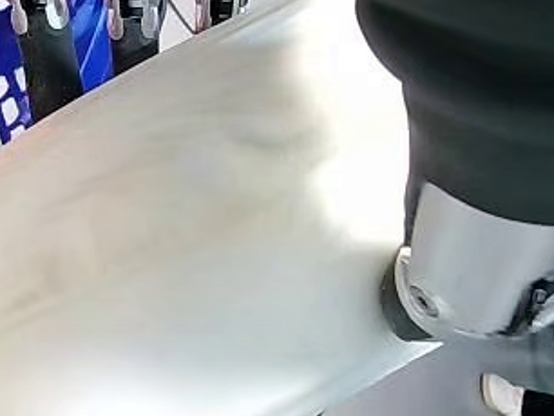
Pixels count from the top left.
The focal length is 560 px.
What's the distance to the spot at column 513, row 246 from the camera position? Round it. 3 inches.
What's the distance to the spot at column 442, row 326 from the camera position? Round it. 4 inches.
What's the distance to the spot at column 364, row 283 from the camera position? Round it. 4 inches.
